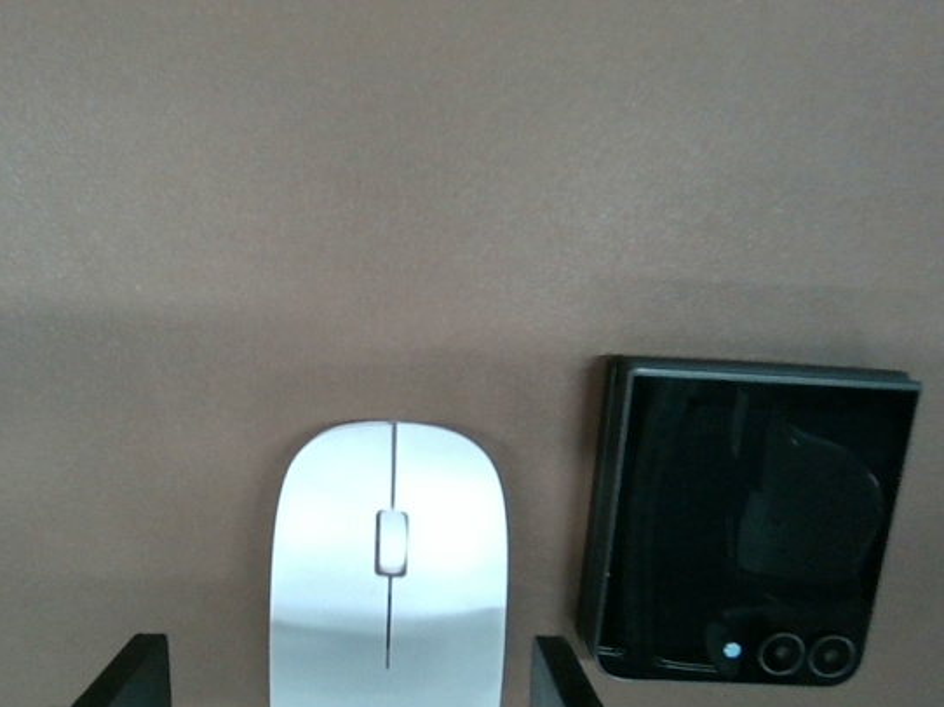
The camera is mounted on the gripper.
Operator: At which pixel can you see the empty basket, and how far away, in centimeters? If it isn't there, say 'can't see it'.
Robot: can't see it
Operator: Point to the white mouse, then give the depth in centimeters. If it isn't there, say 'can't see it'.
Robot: (x=389, y=643), 15.9 cm
